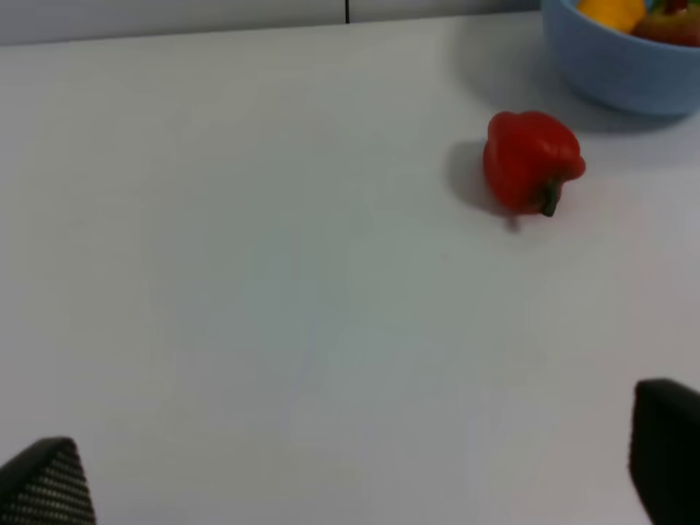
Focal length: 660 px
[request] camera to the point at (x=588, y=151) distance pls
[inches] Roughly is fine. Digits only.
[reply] 22
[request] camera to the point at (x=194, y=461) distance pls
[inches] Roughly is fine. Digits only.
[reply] 15
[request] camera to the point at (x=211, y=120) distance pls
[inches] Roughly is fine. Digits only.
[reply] 23
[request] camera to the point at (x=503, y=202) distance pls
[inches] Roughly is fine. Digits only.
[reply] 19
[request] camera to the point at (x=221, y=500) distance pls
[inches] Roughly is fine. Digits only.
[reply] 14
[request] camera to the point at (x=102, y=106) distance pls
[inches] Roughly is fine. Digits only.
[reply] 23
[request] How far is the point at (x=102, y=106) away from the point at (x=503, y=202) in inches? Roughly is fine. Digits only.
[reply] 14
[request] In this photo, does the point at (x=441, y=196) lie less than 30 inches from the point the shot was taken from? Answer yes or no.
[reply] yes
